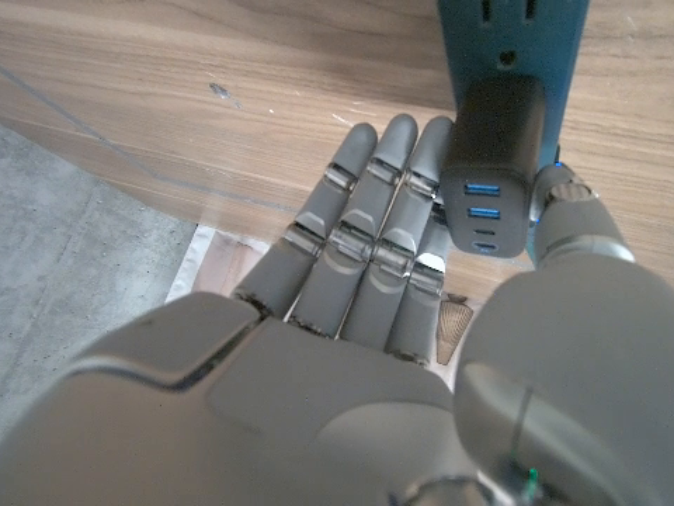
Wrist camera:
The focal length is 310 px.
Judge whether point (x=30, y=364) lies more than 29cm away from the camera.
Yes.
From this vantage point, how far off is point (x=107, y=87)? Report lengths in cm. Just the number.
25
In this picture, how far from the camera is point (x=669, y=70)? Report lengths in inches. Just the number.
4
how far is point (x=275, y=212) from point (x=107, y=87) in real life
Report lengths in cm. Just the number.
16
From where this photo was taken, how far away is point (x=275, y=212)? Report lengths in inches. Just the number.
14
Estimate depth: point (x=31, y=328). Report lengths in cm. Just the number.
63
